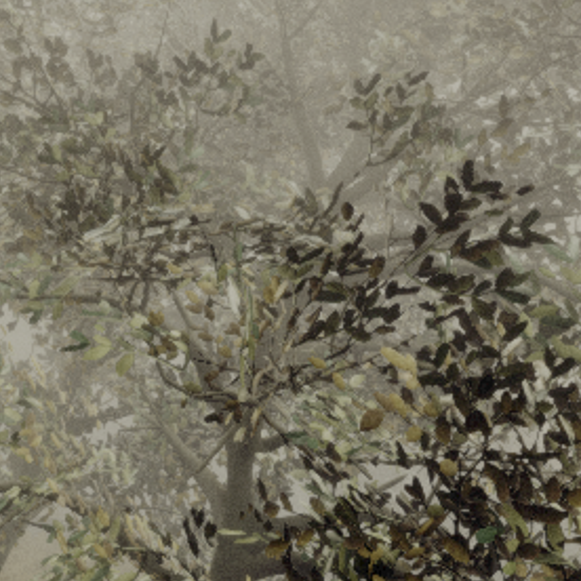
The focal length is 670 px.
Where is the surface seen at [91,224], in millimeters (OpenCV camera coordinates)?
(-1573, -538, 5166)

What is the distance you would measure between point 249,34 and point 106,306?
25.3 ft

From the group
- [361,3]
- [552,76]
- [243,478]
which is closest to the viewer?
[243,478]

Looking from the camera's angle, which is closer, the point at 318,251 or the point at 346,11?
the point at 318,251

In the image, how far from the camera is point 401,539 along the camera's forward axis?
3.43 metres

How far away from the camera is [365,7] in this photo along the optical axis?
946cm

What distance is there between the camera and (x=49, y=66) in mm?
6551

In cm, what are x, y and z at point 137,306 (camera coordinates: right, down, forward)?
(-158, 12, 691)

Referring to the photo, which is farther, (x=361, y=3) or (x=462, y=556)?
(x=361, y=3)

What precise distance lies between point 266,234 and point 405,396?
4.68 ft

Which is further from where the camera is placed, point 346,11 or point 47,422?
point 47,422

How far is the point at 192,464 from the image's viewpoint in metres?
8.78

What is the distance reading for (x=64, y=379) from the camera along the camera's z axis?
1181 cm

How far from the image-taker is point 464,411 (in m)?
3.41

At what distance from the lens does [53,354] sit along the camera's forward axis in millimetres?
16104

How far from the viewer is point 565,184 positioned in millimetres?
7692

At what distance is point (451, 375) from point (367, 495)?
0.81m

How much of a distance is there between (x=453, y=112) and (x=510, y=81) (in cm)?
116

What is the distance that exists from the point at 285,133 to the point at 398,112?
258 inches

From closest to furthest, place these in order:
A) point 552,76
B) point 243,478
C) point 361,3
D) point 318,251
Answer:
point 318,251
point 243,478
point 361,3
point 552,76

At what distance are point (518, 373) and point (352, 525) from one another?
3.75 feet

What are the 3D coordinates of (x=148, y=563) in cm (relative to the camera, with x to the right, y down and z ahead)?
(-149, 269, 738)

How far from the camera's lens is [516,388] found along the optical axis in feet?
14.1
